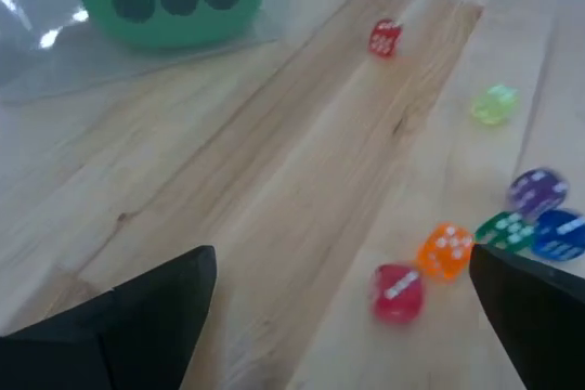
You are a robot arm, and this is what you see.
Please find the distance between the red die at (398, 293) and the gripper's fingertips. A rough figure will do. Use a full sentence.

Measured from the fingertips, the red die at (398, 293) is 2 centimetres away.

